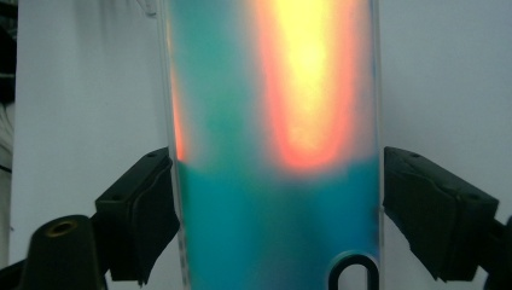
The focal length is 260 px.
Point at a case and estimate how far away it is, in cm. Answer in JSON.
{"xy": [272, 151], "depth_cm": 7.5}
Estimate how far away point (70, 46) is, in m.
0.201
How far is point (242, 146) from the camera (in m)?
0.074
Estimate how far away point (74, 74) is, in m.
0.193
